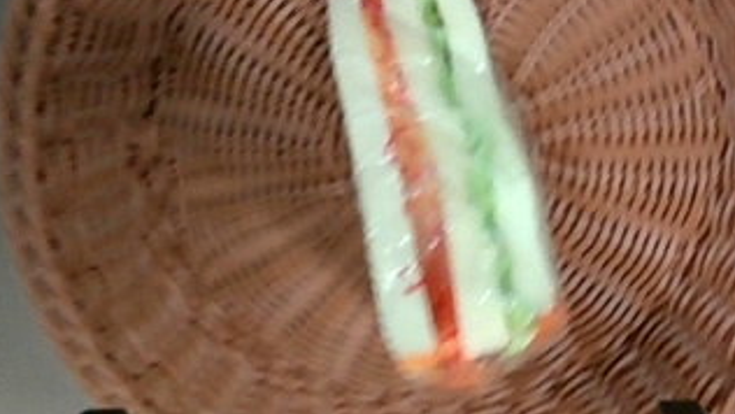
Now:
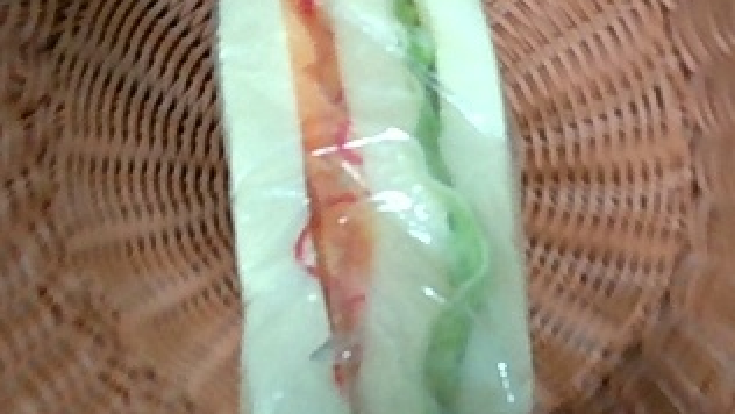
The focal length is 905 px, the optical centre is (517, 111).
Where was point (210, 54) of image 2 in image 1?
[292, 83]
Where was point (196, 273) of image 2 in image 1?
[320, 272]
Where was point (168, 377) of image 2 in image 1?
[317, 369]
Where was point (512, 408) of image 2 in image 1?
moved
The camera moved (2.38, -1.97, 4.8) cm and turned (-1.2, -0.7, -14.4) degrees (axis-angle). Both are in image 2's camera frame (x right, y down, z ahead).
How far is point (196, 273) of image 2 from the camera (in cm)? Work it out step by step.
In image 1: (320, 272)
Lens distortion: small
Corrected for the turn = (320, 272) rotated by (1.2, 0.7, 14.4) degrees = (301, 200)
Shift in x = 301 - 196 = 105 px
Pixels from centre = 301 - 517 = -216 px
Depth = (focal length × move right - pixels from centre × move ahead) / shift = (905 × 2.38 - (-216) × 4.8) / 105 = (2153.9 - (-1036.8)) / 105 = 3190.7 / 105 = 30.4 cm
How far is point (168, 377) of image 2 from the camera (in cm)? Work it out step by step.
In image 1: (317, 369)
Lens distortion: small
Corrected for the turn = (317, 369) rotated by (1.2, 0.7, 14.4) degrees = (274, 292)
Shift in x = 274 - 168 = 106 px
Pixels from centre = 274 - 517 = -243 px
Depth = (focal length × move right - pixels from centre × move ahead) / shift = (905 × 2.38 - (-243) × 4.8) / 106 = (2153.9 - (-1166.4)) / 106 = 3320.3 / 106 = 31.3 cm
